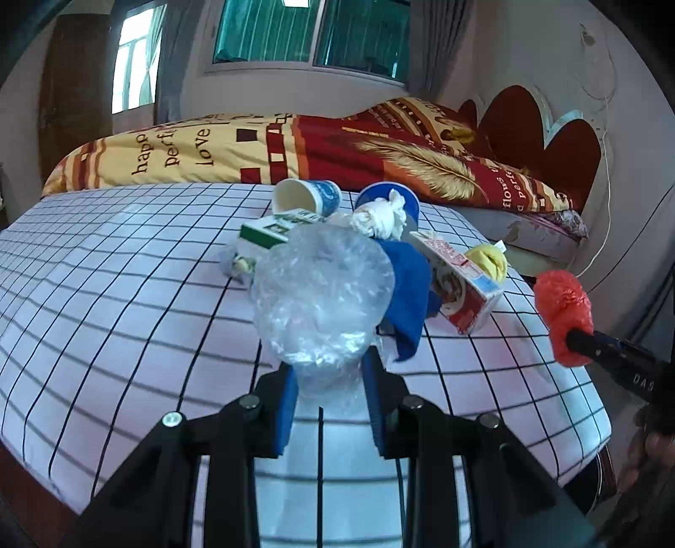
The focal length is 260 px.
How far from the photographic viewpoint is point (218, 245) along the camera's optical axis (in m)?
0.28

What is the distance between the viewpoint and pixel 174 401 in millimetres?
132

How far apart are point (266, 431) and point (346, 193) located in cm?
47.1

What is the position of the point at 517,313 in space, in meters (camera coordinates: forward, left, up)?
(0.247, -0.225, -0.031)

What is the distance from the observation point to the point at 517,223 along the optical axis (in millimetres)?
586

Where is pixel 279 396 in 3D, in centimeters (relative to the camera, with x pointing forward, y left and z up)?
(8.0, 1.7, -3.6)

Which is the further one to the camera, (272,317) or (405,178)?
(405,178)

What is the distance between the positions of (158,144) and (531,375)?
0.76 meters

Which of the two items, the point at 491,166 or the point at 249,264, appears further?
the point at 491,166

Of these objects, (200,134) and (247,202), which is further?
(200,134)

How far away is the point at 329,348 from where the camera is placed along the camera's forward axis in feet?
0.35

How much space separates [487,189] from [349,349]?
63.6 centimetres

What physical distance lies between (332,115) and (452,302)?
187.9cm

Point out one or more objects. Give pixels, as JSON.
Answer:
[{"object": "crumpled clear plastic bag", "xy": [320, 296]}]

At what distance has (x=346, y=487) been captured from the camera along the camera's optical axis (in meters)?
0.11

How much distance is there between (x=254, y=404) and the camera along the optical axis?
0.238 feet

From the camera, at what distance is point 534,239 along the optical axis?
24.48 inches

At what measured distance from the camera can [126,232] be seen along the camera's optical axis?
279 mm
